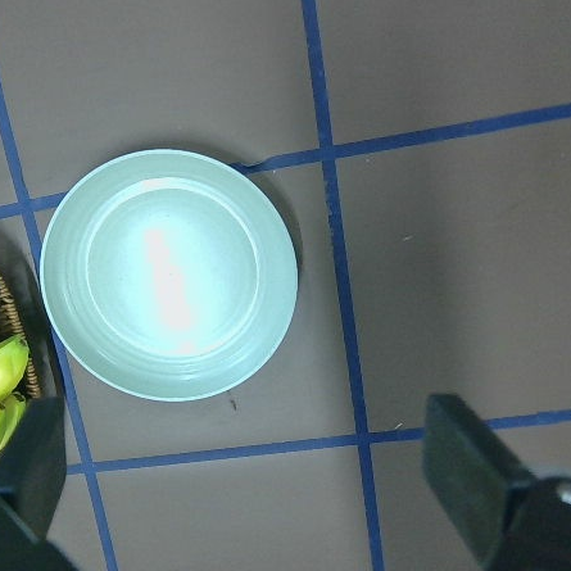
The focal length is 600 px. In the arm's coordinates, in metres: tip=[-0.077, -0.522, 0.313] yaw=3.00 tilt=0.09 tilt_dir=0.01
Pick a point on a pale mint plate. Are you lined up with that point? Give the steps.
Pale mint plate: at (168, 272)
Spot straight below the gripper: (258, 226)
Error right in the picture: about -0.070 m
Error up in the picture: about -0.038 m
Picture right, in the arm's axes = (cos(yaw), sin(yaw)) = (cos(3.00), sin(3.00)) = (-0.990, 0.141)
Picture up, in the arm's axes = (-sin(yaw), cos(yaw)) = (-0.141, -0.990)
Move = error right * picture right + error up * picture up = -0.070 * (-0.990, 0.141) + (-0.038) * (-0.141, -0.990) = (0.075, 0.028) m
Target = tip + move = (-0.077, -0.522) + (0.075, 0.028) = (-0.002, -0.494) m
Length of the move = sqrt(0.075^2 + 0.028^2) = 0.080 m
Lined up (within 0.02 m)? 0.080 >= 0.02, so no
